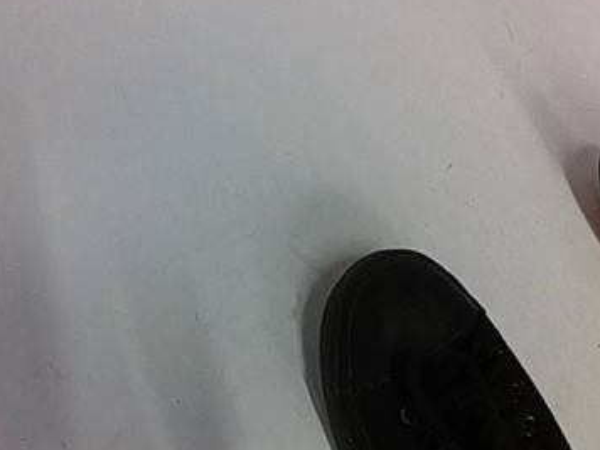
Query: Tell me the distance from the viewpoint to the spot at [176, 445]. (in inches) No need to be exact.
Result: 9in
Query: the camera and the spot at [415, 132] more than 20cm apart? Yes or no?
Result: yes
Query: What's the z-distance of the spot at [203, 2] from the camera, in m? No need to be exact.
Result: 0.36m
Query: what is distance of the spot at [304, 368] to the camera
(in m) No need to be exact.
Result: 0.26m
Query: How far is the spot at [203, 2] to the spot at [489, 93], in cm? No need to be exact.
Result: 20cm
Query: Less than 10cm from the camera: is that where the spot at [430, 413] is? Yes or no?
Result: no
